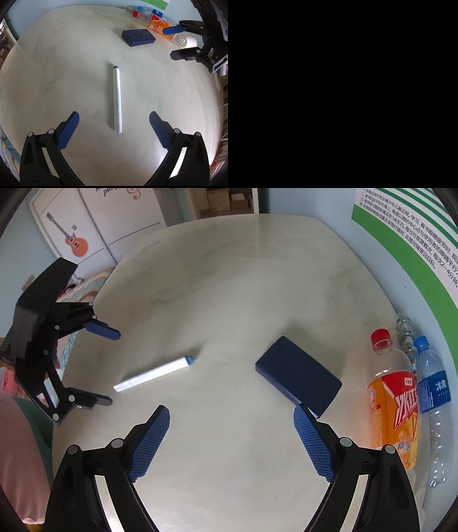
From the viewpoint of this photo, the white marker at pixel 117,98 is sixteen centimetres away.
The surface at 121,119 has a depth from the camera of fifteen centimetres.
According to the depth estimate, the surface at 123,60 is twenty centimetres from the camera.
